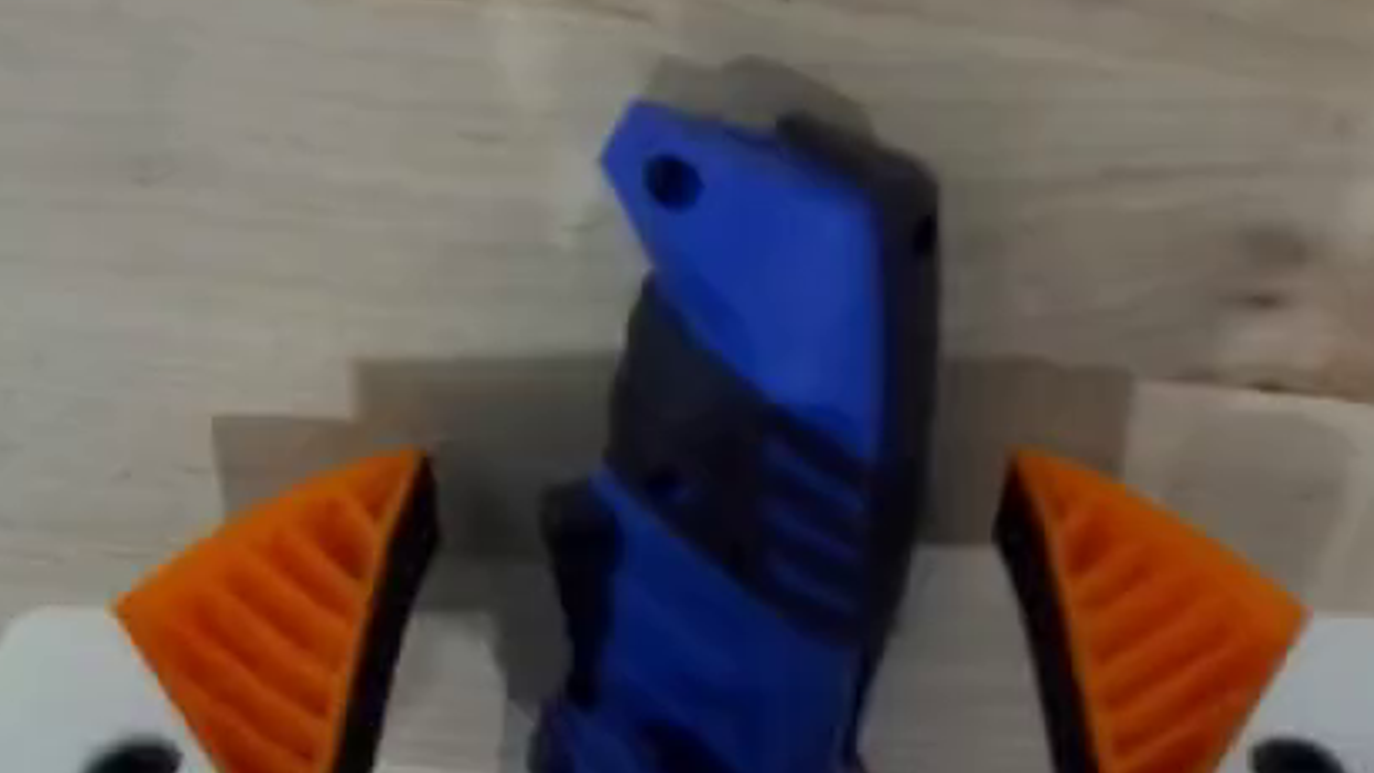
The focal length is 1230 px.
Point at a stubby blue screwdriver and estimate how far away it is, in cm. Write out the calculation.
Position in the image: (737, 542)
Opposite edges: (553, 556), (898, 613)
Span in the image = √((898 - 553)² + (613 - 556)²) = 350 px
True span ≈ 5.3 cm
Depth = focal length × true span / span in the image = 1230 × 5.3 / 350 = 18.6 cm
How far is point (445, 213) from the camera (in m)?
0.190
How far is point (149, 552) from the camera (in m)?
0.212
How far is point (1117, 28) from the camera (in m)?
0.183
